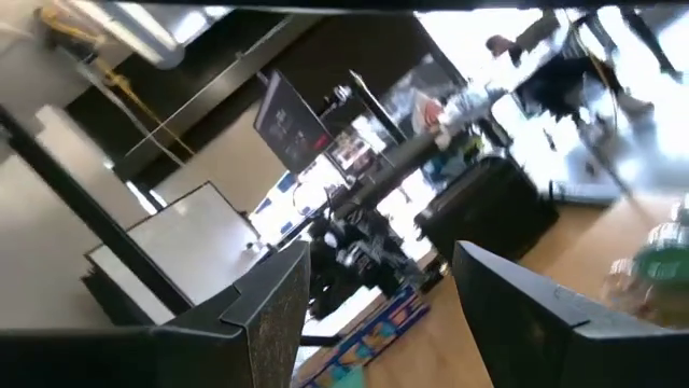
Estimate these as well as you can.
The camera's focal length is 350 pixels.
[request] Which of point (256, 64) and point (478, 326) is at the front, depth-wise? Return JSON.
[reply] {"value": "point (478, 326)"}
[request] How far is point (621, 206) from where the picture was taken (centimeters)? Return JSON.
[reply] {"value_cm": 48}
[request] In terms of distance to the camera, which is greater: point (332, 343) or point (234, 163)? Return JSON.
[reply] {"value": "point (234, 163)"}
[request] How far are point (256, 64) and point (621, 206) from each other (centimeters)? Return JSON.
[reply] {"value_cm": 394}
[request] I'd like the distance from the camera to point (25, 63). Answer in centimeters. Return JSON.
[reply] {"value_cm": 317}
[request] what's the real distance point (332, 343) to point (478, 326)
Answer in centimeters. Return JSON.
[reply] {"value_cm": 75}
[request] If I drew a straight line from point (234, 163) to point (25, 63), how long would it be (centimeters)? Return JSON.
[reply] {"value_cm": 203}
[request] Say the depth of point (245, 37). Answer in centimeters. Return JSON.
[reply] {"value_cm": 381}
